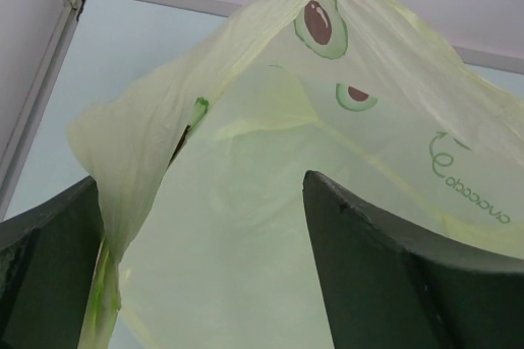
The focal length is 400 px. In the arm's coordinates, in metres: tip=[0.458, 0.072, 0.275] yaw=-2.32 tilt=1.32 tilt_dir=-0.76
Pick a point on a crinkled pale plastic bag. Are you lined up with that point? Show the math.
Crinkled pale plastic bag: pixel (209, 293)
Going straight down, the gripper lands at: (193, 269)
Error right in the image ≈ 0.015 m
Error up in the image ≈ -0.022 m
Image right, in the arm's axes = (cos(yaw), sin(yaw)) = (cos(-2.32), sin(-2.32)) = (-0.681, -0.732)
Image up, in the arm's axes = (-sin(yaw), cos(yaw)) = (0.732, -0.681)
Move = error right × image right + error up × image up = 0.015 × (-0.681, -0.732) + (-0.022) × (0.732, -0.681) = (-0.026, 0.004) m
Goal = tip + move = (0.458, 0.072) + (-0.026, 0.004) = (0.432, 0.076) m
Distance to move = √((-0.026)² + 0.004²) = 0.026 m
Lined up (within 0.02 m)? 0.026 ≥ 0.02, so no
